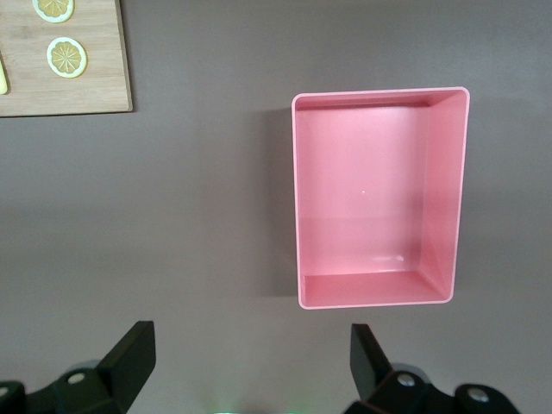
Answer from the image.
Operator: Distance of the point at column 141, row 234 from the lens? Tell me briefly.
Robot: Somewhere near 59.5 centimeters.
Operator: distance from camera to the point at column 266, row 146? Tell me briefly.
Robot: Roughly 56.0 centimeters from the viewpoint.
Operator: How long would a straight line from the point at column 483, row 247 to the bin near column 371, row 198 be? Tell me briefly.
Robot: Close to 23.0 centimeters.
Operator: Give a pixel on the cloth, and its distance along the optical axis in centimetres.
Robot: I don't see the cloth anywhere in the frame.
